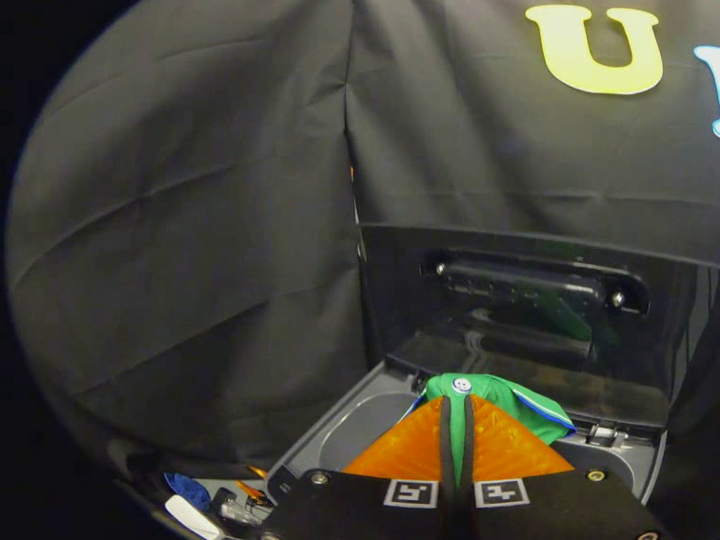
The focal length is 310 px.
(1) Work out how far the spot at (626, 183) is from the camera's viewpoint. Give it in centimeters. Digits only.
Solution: 43.6
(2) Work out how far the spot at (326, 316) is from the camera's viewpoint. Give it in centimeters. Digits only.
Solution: 75.1
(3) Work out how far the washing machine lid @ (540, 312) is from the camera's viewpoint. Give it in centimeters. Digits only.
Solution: 21.0
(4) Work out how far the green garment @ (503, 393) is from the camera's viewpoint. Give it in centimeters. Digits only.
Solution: 13.6
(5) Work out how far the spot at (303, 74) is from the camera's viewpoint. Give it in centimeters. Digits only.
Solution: 60.7
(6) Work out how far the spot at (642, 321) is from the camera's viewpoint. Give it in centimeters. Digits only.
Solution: 15.0
